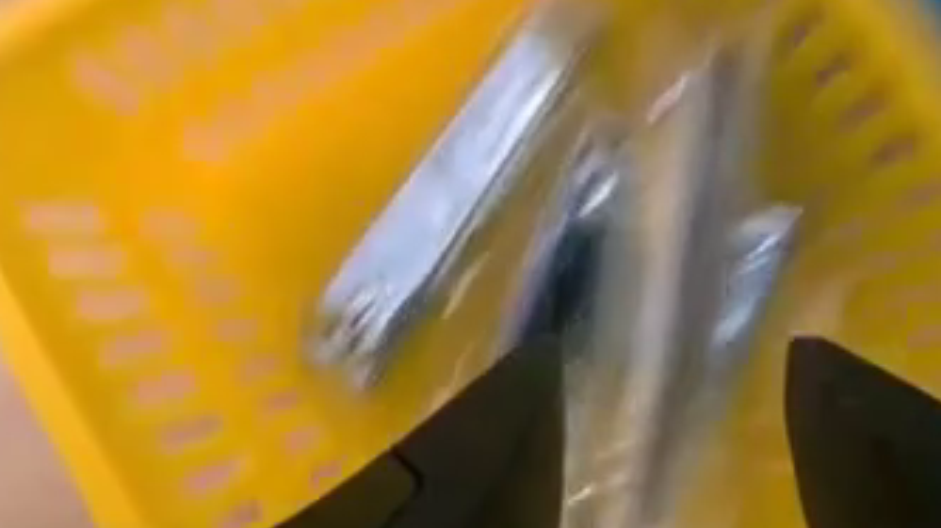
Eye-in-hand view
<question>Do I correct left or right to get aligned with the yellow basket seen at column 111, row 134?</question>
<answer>Left</answer>
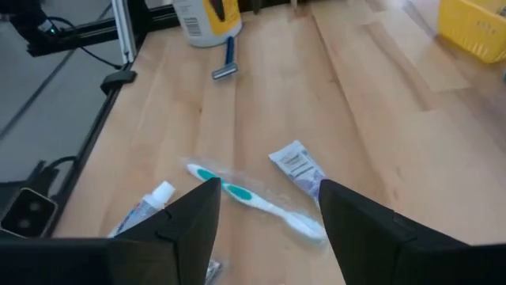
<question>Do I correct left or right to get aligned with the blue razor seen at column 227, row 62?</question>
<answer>Left</answer>
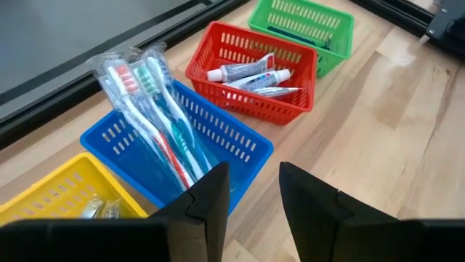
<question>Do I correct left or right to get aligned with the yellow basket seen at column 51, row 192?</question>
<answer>Left</answer>
